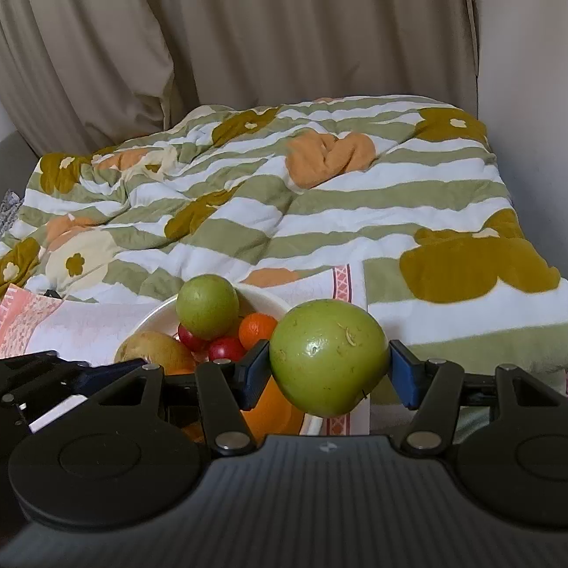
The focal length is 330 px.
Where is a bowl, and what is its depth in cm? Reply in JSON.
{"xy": [163, 320], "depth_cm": 27.8}
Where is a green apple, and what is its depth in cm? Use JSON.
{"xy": [328, 350], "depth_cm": 11.2}
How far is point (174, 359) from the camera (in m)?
0.219
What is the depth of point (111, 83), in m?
0.956
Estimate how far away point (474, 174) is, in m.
0.628
